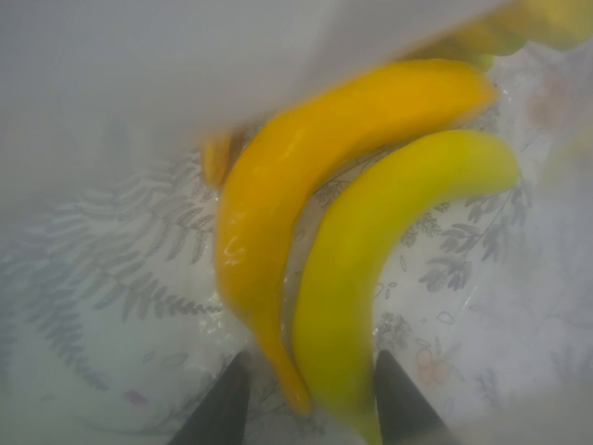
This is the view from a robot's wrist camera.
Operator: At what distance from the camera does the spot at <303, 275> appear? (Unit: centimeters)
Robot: 9.9
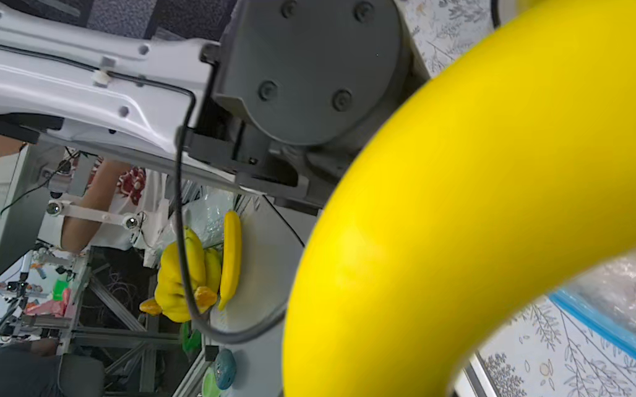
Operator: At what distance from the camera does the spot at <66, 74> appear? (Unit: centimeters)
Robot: 23.3
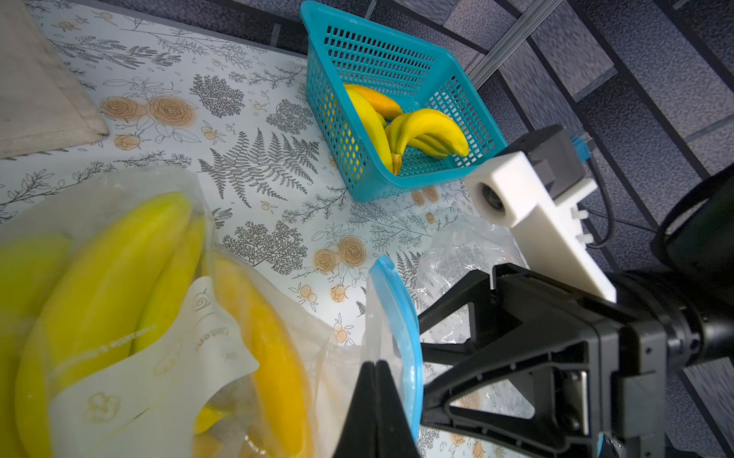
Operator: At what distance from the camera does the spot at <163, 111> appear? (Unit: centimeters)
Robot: 27.8
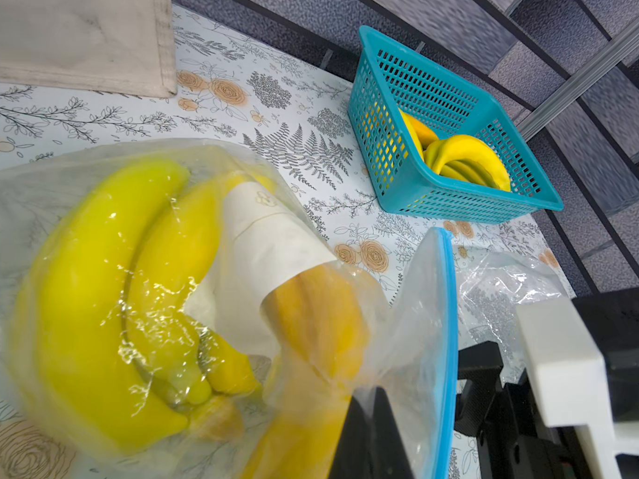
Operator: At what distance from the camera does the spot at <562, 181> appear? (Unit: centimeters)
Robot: 66.2
